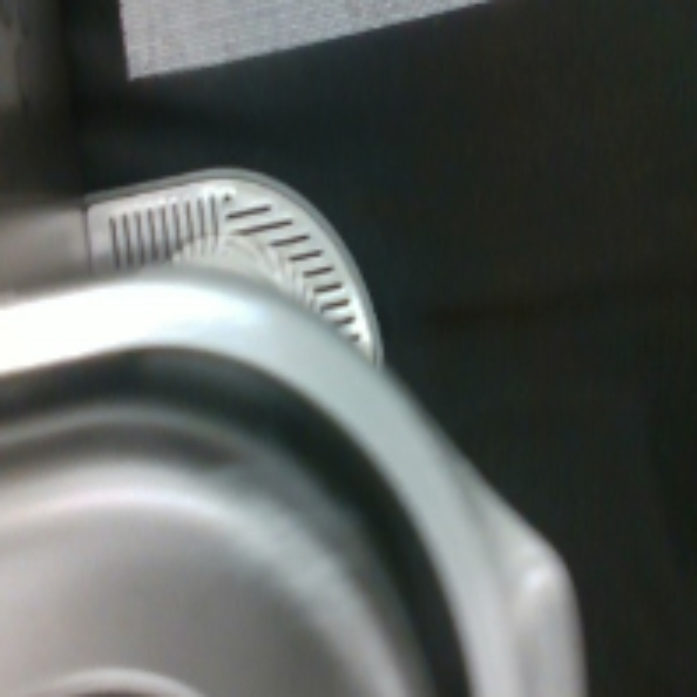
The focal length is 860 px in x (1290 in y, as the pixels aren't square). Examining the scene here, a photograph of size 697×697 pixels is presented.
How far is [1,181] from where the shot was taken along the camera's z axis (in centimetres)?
28.7

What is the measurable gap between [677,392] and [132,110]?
0.936 feet

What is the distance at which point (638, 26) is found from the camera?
0.424 meters

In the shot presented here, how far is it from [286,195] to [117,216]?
0.251 ft

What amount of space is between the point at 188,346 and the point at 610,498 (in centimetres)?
34.9

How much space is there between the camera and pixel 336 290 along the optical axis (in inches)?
15.84

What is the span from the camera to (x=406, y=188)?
423mm

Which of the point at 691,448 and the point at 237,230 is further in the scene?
the point at 691,448

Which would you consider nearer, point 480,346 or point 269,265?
point 269,265

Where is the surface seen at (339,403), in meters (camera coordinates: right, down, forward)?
(-0.001, 0.006, 0.139)

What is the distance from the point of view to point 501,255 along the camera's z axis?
429 millimetres

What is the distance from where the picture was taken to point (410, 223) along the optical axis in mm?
425

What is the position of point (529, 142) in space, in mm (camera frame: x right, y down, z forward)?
(89, -68, 425)

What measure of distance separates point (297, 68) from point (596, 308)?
169mm

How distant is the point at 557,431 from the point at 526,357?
31 millimetres

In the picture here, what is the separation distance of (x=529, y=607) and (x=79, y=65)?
12.65 inches

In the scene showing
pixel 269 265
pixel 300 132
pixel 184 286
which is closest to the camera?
pixel 184 286

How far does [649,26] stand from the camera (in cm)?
42.5

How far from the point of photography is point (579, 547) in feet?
1.459

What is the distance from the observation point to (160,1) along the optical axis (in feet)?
1.342

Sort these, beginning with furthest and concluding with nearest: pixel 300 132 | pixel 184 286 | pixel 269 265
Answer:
pixel 300 132, pixel 269 265, pixel 184 286

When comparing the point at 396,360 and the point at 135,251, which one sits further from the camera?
the point at 396,360

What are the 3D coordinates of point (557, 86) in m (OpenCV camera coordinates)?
(0.103, -0.086, 0.424)
